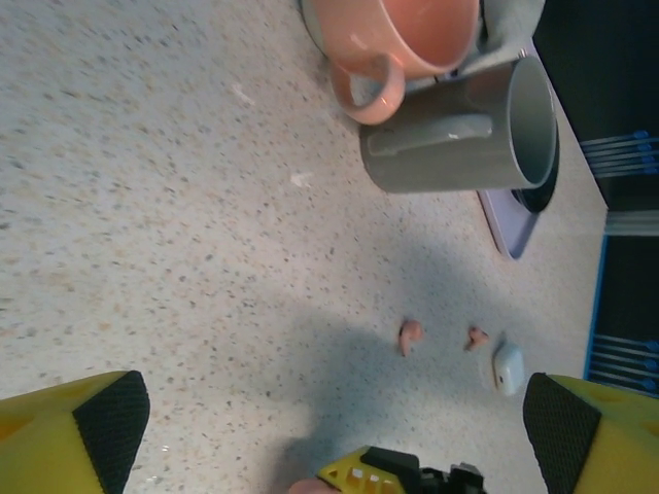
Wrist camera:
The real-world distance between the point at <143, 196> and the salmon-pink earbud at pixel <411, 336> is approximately 9.6 in.
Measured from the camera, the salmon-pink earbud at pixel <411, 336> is 13.7 in away.
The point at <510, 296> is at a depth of 19.9 in.
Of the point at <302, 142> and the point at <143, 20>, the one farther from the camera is the point at <302, 142>.
